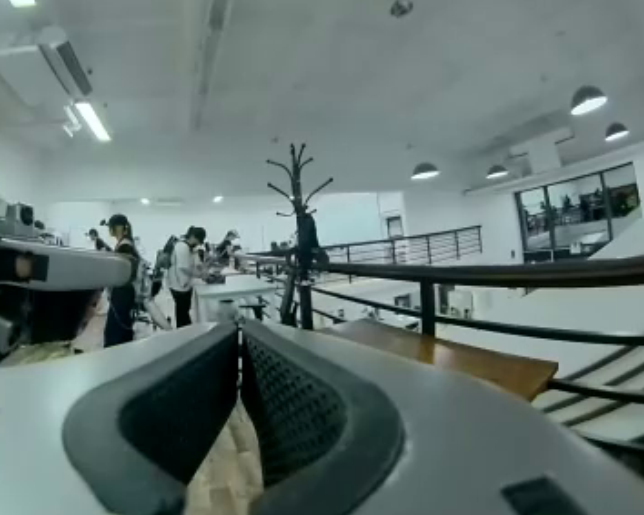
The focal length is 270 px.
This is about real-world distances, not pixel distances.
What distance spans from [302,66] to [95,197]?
14.108ft

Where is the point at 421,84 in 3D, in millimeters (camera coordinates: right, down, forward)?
(1859, -2797, 4184)

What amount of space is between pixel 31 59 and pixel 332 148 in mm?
5231

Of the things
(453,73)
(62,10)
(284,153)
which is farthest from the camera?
(284,153)

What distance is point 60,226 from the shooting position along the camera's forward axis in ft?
12.220

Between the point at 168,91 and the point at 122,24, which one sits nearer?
the point at 122,24

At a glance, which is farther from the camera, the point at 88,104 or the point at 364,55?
the point at 364,55

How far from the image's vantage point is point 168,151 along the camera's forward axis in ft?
13.971

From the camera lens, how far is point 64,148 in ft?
10.971

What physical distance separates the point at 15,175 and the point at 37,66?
9.287 feet

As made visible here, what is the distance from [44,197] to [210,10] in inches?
180.94

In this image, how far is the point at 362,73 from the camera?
3687mm

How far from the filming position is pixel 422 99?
4.658m

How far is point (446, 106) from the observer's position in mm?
4938

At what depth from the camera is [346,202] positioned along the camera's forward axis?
6036mm

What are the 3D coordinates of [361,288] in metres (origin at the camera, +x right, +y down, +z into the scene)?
(0.834, 0.659, 6.147)

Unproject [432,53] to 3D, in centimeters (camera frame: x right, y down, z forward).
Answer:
(179.8, -279.2, 336.9)

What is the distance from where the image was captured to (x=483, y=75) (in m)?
3.962

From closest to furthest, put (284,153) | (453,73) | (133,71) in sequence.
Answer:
(133,71) → (453,73) → (284,153)

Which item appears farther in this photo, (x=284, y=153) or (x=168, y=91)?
(x=284, y=153)

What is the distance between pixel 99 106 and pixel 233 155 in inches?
104.50

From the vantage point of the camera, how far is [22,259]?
0.122m

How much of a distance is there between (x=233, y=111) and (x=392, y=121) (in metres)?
3.297
